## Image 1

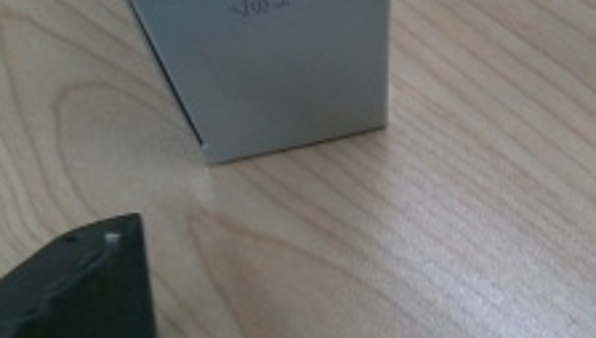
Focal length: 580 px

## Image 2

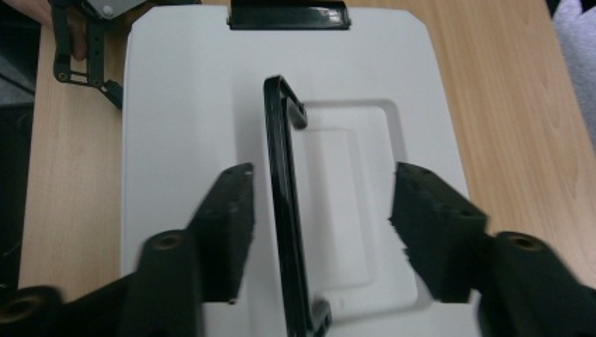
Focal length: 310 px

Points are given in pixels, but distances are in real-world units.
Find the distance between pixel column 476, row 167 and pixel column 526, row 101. Close to 113 mm.
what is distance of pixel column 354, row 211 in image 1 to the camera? Its depth is about 108 mm.
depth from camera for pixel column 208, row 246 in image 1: Pixel column 208, row 246 in image 1 sits about 109 mm away.
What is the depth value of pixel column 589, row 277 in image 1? About 96 mm from the camera.
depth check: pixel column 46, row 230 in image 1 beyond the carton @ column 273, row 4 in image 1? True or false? true
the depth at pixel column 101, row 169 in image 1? 120 mm.
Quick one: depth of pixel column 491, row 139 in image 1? Roughly 112 mm from the viewpoint.
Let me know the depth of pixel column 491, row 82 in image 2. About 359 mm.
